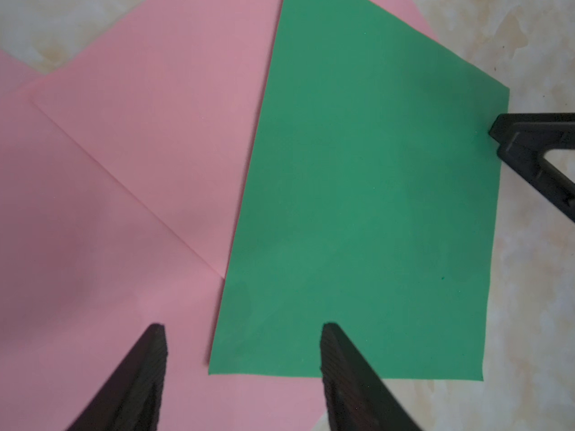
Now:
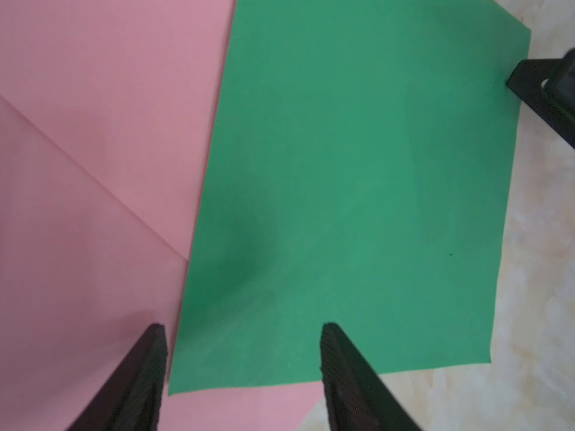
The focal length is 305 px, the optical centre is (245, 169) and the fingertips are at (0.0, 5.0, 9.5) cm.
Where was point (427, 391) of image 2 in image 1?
[429, 395]
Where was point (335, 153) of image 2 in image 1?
[338, 192]
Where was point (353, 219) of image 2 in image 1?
[354, 244]
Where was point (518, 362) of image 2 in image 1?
[514, 371]
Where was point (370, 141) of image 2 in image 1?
[366, 180]
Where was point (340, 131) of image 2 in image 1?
[342, 174]
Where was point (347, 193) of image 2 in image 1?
[348, 223]
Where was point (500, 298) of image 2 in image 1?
[491, 314]
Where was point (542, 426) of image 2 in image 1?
out of view
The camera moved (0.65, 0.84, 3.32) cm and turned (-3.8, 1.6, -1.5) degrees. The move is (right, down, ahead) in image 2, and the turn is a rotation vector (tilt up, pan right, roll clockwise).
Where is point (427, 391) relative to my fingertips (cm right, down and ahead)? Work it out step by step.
In image 1: (429, 395)
Lens distortion: small
With the camera's turn undone = (429, 395) rotated by (3.8, -1.6, 1.5) degrees = (404, 366)
Disparity in y = 366 - 391 = -25 px
Pixels from centre = 366 - 169 = 197 px
Depth = (focal length * move down - pixels from centre * move ahead) / disparity = (305 * 0.84 - 197 * 3.32) / (-25) = (256.2 - 654.04) / (-25) = -397.84 / (-25) = 15.9 cm
Right of the camera: about 9.5 cm
Down from the camera: about 10.9 cm
From the fingertips = (right, down, depth) - fingertips = (9.5, 10.9, 15.9) - (0.0, 5.0, 9.5) = (9.5, 5.9, 6.4) cm
Between the fingers? no
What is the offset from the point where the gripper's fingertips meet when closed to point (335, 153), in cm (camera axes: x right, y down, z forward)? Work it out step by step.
In image 1: (338, 192)
Lens distortion: small, but non-square pixels can throw off triangulation
Depth: about 12.6 cm
Right of the camera = (x - centre x) * depth / focal length = (335 - 245) * 12.6 / 305 = 3.7 cm
Down from the camera = (y - centre y) * depth / focal length = (153 - 169) * 12.6 / 305 = -0.7 cm
From the fingertips = (right, down, depth) - fingertips = (3.7, -0.7, 12.6) - (0.0, 5.0, 9.5) = (3.7, -5.7, 3.1) cm
Between the fingers? no
